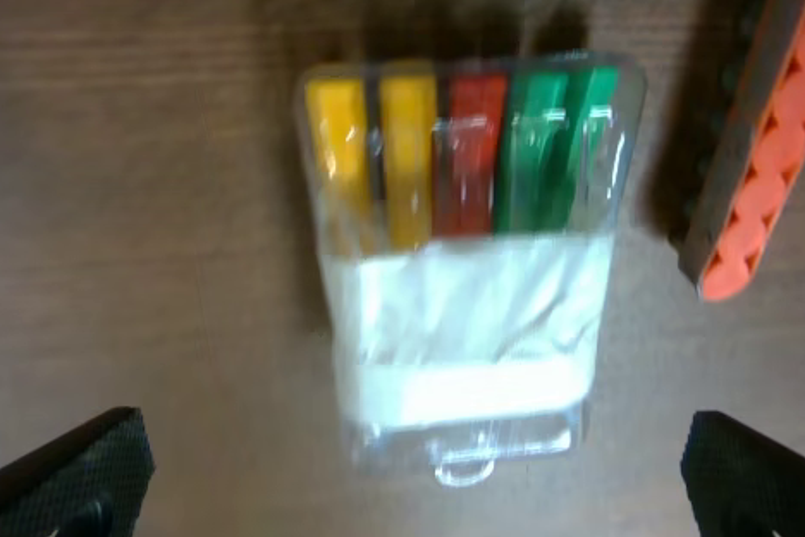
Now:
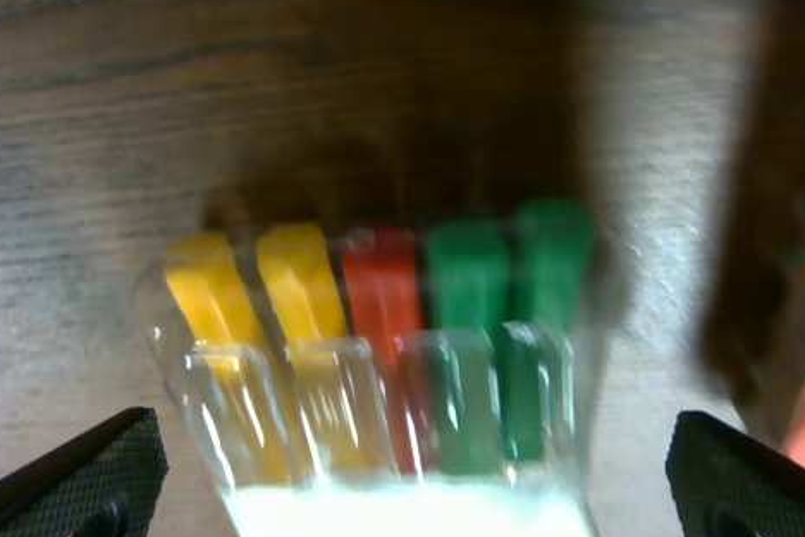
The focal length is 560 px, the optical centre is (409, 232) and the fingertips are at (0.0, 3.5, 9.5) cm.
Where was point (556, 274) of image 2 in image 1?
[599, 84]
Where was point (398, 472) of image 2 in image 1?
[490, 232]
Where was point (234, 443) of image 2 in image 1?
[364, 220]
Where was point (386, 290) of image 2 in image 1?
[490, 94]
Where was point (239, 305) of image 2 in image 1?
[365, 114]
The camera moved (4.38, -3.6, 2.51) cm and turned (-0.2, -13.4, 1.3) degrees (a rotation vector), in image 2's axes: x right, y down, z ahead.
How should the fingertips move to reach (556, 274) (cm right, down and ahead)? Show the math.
Same point in image 1: (599, 84)
Lens distortion: small
With the camera's turn undone = (599, 84) rotated by (0.2, 13.4, -1.3) degrees = (757, 58)
Shift in y = 58 - 274 = -216 px
Pixels from centre = 58 - 232 = -174 px
Depth = (focal length * move down - pixels from centre * move ahead) / shift = (560 * (-3.6) - (-174) * 2.51) / (-216) = (-2016 - (-436.74)) / (-216) = -1579.26 / (-216) = 7.3 cm
Right of the camera = (x - centre x) * depth / focal length = (556 - 409) * 7.3 / 560 = 1.9 cm
Down from the camera = (y - centre y) * depth / focal length = (274 - 232) * 7.3 / 560 = 0.5 cm
From the fingertips = (right, down, depth) - fingertips = (1.9, 0.5, 7.3) - (0.0, 3.5, 9.5) = (1.9, -3.0, -2.2) cm
Would closing now pinch that exact spot? no
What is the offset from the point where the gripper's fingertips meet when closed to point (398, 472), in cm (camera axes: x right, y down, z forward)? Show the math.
Same point in image 1: (490, 232)
Lens distortion: small
With the camera's turn undone = (490, 232) rotated by (0.2, 13.4, -1.3) degrees = (631, 226)
Shift in y = 226 - 472 = -246 px
Pixels from centre = 226 - 232 = -6 px
Depth = (focal length * move down - pixels from centre * move ahead) / shift = (560 * (-3.6) - (-6) * 2.51) / (-246) = (-2016 - (-15.06)) / (-246) = -2000.94 / (-246) = 8.1 cm
Right of the camera = (x - centre x) * depth / focal length = (398 - 409) * 8.1 / 560 = -0.2 cm
Down from the camera = (y - centre y) * depth / focal length = (472 - 232) * 8.1 / 560 = 3.5 cm
From the fingertips = (right, down, depth) - fingertips = (-0.2, 3.5, 8.1) - (0.0, 3.5, 9.5) = (-0.2, 0.0, -1.4) cm
Would closing now pinch that exact spot? yes
